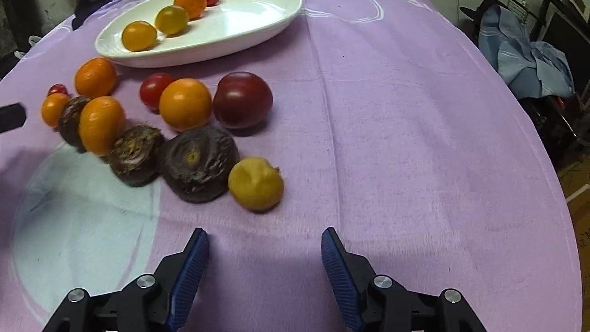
Q1. If you measured from the camera, would the small dull-yellow rough-skinned fruit located at (256, 183) or the glossy white oval plate be closer?
A1. The small dull-yellow rough-skinned fruit

Q2. What's the actual width across the small dull-yellow rough-skinned fruit located at (256, 183)?
A2. 28 mm

Q3. To grasp the dark maroon tomato located at (242, 102), what opening width is needed?
A3. 38 mm

Q4. How far is the dark maroon tomato located at (242, 102) from me, looking through this camera?
A4. 149 mm

Q5. Distance of the small dull-yellow rough-skinned fruit located at (256, 183) relative to the dark maroon tomato located at (242, 102)?
A5. 56 mm

